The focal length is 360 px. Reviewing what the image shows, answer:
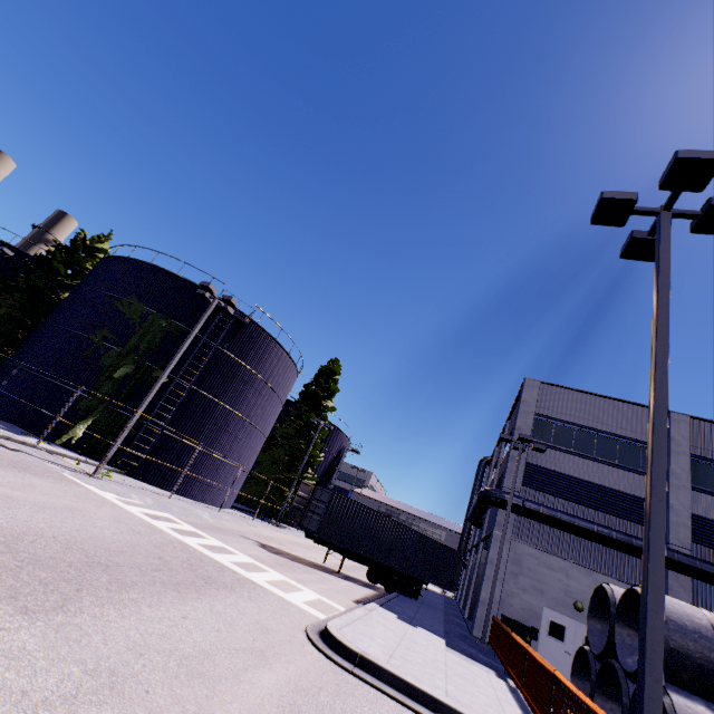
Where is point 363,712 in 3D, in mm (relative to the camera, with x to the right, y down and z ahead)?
(96, 5556, 5582)

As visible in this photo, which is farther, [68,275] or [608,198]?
[68,275]

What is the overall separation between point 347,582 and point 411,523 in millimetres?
50286

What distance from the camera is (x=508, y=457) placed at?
71.4 feet

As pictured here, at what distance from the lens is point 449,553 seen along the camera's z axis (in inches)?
916

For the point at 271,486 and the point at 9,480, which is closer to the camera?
the point at 9,480

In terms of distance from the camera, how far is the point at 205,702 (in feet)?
13.7

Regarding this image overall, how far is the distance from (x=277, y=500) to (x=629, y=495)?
1054 inches

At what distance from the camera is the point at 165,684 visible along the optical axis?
4.17m

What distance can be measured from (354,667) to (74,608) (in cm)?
518

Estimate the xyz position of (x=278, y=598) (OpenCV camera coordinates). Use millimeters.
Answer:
(-2155, 6618, 9781)

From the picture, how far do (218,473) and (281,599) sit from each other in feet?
54.1

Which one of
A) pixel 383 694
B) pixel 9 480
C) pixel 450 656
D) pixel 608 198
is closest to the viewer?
pixel 383 694

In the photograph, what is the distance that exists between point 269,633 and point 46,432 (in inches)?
606

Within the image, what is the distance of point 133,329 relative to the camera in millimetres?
22266

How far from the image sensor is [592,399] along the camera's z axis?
22625 mm

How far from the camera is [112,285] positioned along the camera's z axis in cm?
2366

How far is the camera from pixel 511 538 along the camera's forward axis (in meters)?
19.6

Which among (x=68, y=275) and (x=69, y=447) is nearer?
(x=69, y=447)

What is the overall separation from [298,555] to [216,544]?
337 inches

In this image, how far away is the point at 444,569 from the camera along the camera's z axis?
899 inches

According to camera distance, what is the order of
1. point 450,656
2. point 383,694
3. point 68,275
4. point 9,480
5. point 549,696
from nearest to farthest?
point 383,694 < point 549,696 < point 9,480 < point 450,656 < point 68,275

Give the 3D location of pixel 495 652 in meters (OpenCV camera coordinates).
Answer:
(5.76, 12.23, 14.80)
